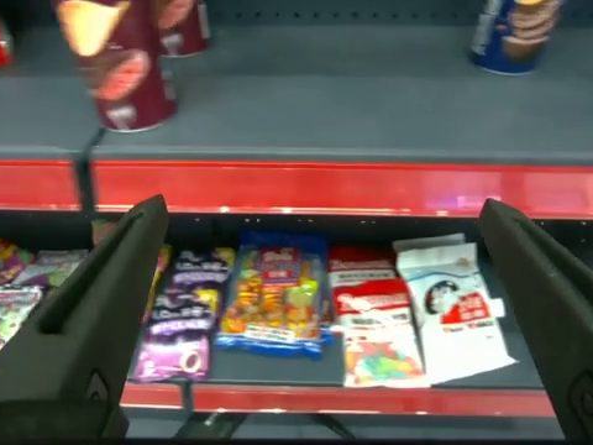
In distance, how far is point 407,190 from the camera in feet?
1.023

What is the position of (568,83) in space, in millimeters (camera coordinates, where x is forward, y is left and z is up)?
(402, -270, 138)

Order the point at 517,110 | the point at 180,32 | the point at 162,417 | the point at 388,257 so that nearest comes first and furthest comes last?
the point at 517,110 → the point at 180,32 → the point at 388,257 → the point at 162,417

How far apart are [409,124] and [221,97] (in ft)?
0.572

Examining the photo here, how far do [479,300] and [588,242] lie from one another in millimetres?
318

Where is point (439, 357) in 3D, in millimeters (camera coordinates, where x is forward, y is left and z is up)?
(618, -219, -208)

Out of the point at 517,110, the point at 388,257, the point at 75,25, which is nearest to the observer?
the point at 75,25

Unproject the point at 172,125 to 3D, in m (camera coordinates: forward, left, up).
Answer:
(0.343, 0.104, 0.082)

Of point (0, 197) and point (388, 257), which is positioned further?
point (388, 257)

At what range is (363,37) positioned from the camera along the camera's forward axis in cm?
49.5

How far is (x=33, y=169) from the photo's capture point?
31.6 centimetres

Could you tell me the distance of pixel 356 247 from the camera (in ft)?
2.551

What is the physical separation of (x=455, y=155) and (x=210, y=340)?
19.06 inches

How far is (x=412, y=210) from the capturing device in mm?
318

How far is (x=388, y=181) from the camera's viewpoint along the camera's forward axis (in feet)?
1.015

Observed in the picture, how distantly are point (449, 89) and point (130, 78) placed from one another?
288mm

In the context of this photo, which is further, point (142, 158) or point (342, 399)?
point (342, 399)

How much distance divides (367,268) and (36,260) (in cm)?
61.5

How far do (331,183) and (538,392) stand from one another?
0.532 meters

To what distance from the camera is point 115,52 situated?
0.298 meters

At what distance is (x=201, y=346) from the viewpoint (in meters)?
0.628

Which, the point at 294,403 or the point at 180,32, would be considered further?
the point at 294,403

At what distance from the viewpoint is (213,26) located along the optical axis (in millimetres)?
526
